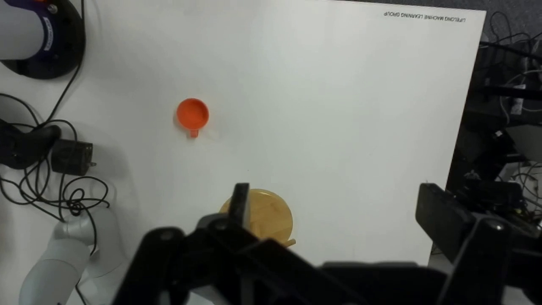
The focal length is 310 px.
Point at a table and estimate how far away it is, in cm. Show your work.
Pixel: (339, 106)
Edges: (68, 120), (456, 138)
Apparent size = √((456 - 68)² + (138 - 120)²) = 388 px
True size ≈ 77.9 cm
Depth = focal length × true size / apparent size = 310 × 77.9 / 388 = 62.2 cm
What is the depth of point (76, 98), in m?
0.591
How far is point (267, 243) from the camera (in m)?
0.097
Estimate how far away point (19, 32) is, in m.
0.459
